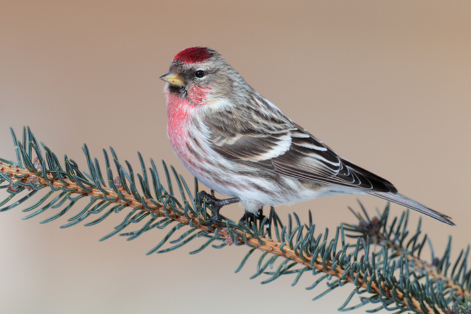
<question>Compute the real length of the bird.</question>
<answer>around 125 mm</answer>
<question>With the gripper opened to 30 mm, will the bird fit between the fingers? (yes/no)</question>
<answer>no</answer>
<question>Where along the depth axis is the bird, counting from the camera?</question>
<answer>around 245 mm</answer>
